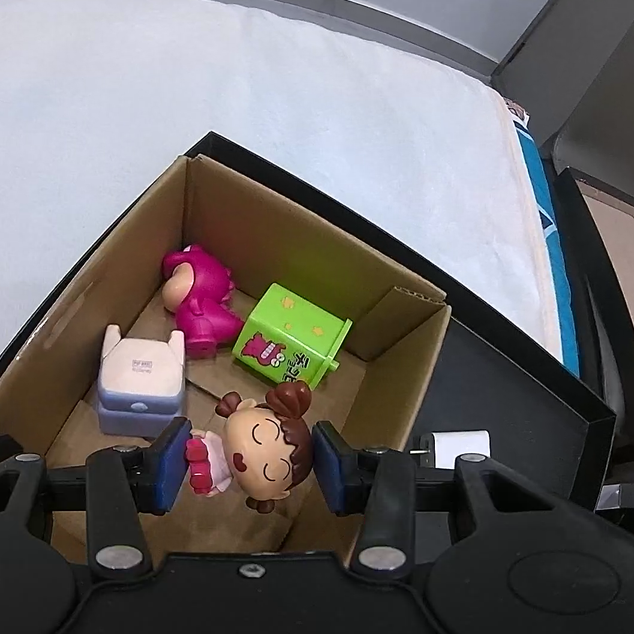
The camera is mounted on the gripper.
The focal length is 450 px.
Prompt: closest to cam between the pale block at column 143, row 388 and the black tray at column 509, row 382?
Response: The pale block

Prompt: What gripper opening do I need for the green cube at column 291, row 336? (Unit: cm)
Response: 5.5 cm

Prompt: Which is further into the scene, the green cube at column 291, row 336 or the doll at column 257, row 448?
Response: The green cube

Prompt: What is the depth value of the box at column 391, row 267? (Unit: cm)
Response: 21.4 cm

